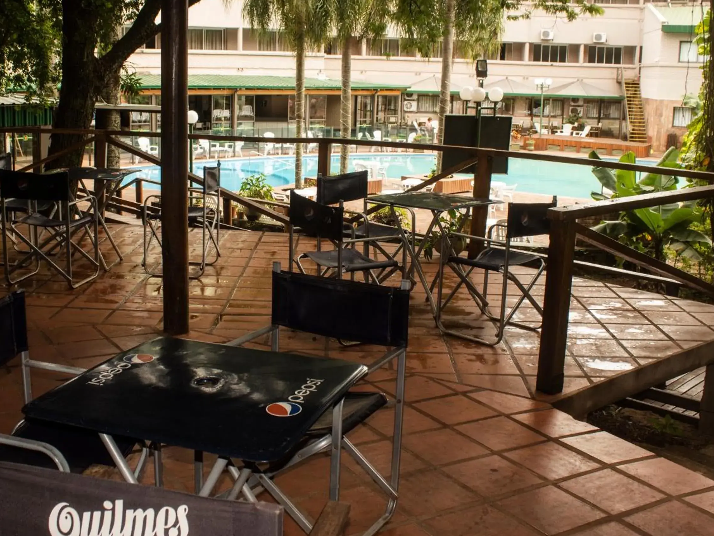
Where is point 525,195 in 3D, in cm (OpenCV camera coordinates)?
(448, -192, 2342)

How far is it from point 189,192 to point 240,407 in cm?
548

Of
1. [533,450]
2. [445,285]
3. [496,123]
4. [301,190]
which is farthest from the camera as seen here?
[301,190]

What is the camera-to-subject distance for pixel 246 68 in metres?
33.8

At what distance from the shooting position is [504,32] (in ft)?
96.1

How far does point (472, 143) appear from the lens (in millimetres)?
10404

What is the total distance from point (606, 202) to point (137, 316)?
2.50 meters

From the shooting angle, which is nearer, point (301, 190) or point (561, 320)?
point (561, 320)

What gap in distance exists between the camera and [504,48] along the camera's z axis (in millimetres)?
38797

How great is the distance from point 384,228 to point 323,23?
18386mm

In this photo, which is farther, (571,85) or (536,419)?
(571,85)

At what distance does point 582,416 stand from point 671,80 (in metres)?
33.7

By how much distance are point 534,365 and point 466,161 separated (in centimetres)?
236

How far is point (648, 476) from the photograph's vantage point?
10.1 feet

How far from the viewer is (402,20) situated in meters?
10.7

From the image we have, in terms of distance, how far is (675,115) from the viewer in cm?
3489

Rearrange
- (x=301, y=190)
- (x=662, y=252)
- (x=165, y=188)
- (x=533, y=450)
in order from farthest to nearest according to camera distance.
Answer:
1. (x=301, y=190)
2. (x=662, y=252)
3. (x=165, y=188)
4. (x=533, y=450)

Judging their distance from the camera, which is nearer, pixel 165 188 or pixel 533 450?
pixel 533 450

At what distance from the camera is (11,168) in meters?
6.11

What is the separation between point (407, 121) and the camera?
37253mm

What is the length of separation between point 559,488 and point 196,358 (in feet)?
4.64

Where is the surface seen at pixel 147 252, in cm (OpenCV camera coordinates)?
(-157, -12, 659)

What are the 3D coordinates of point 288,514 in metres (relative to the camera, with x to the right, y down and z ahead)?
(-0.19, 0.68, 2.40)
